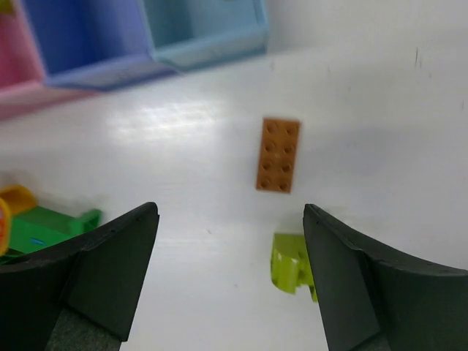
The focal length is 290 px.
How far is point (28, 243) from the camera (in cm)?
25.8
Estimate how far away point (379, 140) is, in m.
0.25
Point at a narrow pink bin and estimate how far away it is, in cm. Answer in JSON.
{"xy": [23, 93], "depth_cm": 19.1}
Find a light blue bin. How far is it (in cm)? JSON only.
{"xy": [195, 33], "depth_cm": 23.6}
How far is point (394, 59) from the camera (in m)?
0.23
